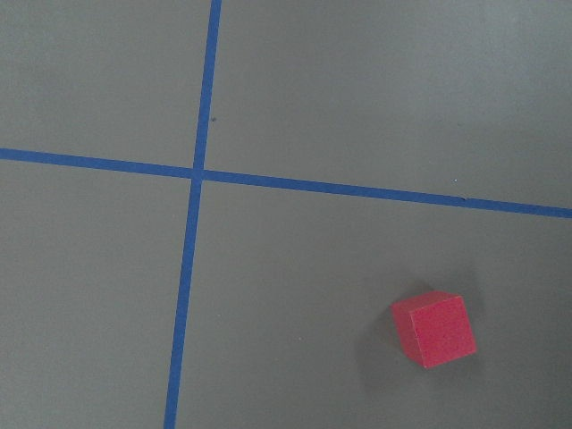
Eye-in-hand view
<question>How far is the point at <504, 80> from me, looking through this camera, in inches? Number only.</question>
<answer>17</answer>
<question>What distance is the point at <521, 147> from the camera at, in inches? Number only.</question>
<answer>17</answer>
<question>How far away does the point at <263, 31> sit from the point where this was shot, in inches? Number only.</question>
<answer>16</answer>
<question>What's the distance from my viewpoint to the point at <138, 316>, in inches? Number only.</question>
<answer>15</answer>
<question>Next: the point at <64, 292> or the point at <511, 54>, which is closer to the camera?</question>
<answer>point at <64, 292></answer>
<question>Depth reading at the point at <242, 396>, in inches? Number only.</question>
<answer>15</answer>
